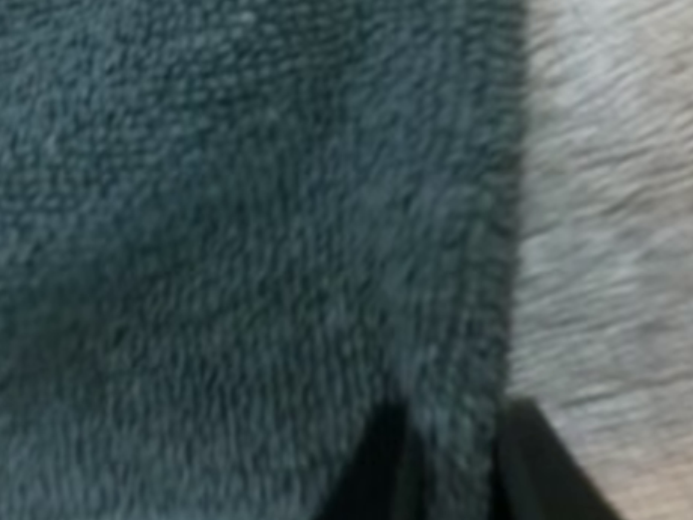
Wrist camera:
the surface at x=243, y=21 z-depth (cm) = 12
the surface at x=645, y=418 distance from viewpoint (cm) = 11
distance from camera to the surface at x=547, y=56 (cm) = 11
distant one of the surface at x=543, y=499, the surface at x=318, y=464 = surface at x=318, y=464
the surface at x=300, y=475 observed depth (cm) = 13
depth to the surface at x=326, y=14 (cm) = 12
